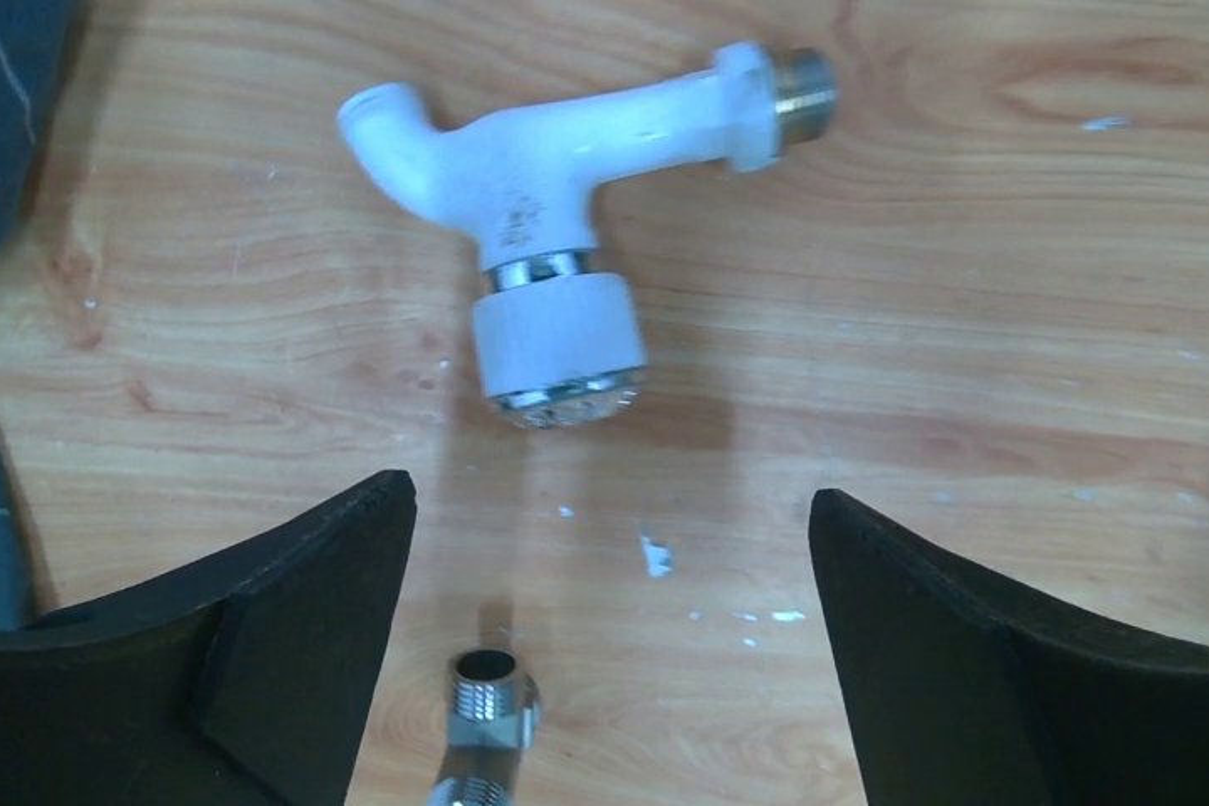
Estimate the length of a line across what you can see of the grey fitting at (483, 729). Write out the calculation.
True size ≈ 2.2 cm
Edge pixels: (449, 724), (530, 737)
Size in pixels = sqrt((530 - 449)^2 + (737 - 724)^2) = 82 px
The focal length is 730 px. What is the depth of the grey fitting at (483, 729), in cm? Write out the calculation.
Distance from the camera = focal length * true size / size in pixels = 730 * 2.2 / 82 = 19.6 cm
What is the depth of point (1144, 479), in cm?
19.9
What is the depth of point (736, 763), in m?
0.216
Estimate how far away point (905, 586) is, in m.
0.101
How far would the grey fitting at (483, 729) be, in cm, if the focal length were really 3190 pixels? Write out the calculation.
Distance from the camera = focal length * true size / size in pixels = 3190 * 2.2 / 82 = 85.6 cm
